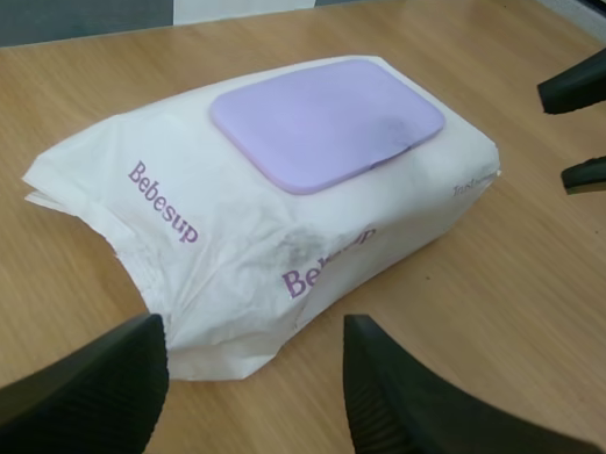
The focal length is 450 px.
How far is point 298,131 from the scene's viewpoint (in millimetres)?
204

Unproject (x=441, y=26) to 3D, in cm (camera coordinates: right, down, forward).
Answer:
(15.4, -22.5, 49.6)

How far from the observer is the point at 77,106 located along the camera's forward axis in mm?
289

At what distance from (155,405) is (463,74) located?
0.433 m

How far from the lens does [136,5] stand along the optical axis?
0.327 m

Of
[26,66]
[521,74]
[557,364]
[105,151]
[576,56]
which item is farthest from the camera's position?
[576,56]

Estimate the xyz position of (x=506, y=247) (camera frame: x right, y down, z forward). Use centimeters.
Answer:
(13.7, 1.4, 30.5)

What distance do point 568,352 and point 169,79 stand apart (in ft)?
1.045

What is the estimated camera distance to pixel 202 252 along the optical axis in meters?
0.174

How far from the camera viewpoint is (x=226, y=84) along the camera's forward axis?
21.6 centimetres

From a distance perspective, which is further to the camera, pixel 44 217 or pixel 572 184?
pixel 44 217

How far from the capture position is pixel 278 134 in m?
0.200

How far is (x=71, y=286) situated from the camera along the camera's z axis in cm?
21.5

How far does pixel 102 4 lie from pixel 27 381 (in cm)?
31.9

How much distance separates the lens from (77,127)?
0.913 ft

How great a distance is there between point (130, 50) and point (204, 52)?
0.184ft

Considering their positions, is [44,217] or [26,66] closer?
[44,217]

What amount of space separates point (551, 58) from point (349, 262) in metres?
0.466

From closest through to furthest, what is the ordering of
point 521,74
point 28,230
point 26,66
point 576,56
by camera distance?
point 28,230 < point 26,66 < point 521,74 < point 576,56

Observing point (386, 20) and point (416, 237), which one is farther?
point (386, 20)

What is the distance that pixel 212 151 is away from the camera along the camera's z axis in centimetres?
18.7

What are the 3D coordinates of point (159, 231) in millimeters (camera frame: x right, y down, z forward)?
(-58, 2, 184)

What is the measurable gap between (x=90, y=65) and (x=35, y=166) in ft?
0.476
